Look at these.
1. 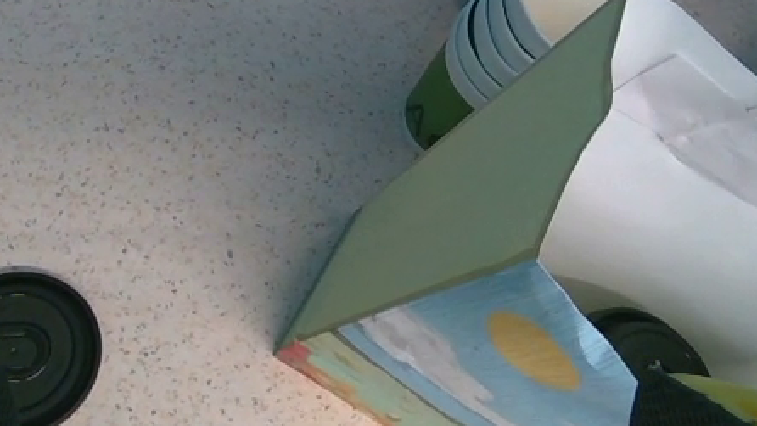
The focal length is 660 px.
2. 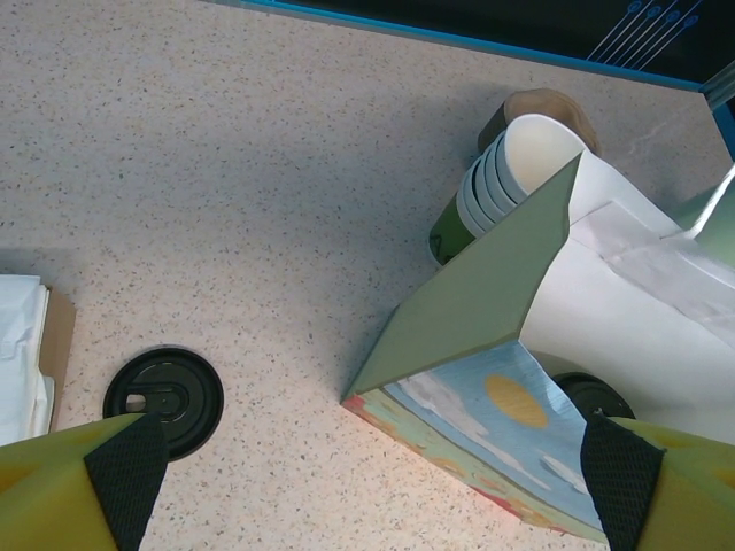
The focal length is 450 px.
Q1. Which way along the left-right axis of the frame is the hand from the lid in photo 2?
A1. Right

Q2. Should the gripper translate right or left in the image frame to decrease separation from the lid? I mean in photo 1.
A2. Left

